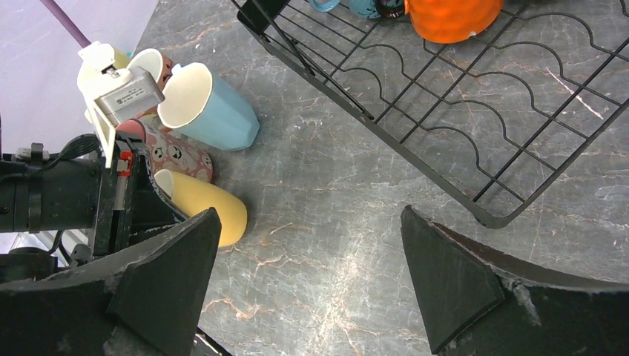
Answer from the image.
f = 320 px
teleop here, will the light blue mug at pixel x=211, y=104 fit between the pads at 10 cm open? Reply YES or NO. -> YES
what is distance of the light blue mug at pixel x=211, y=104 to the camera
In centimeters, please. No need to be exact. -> In camera coordinates, the light blue mug at pixel x=211, y=104 has a depth of 35 cm.
